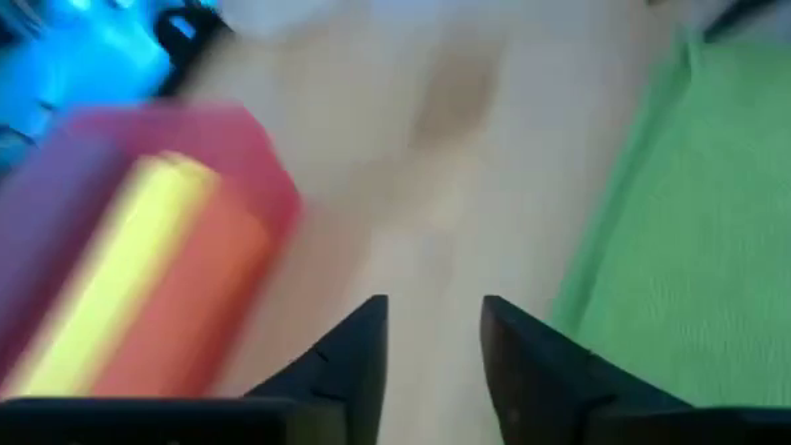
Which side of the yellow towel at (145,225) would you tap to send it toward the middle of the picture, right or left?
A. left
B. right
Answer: A.
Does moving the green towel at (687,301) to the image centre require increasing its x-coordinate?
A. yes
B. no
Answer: B.
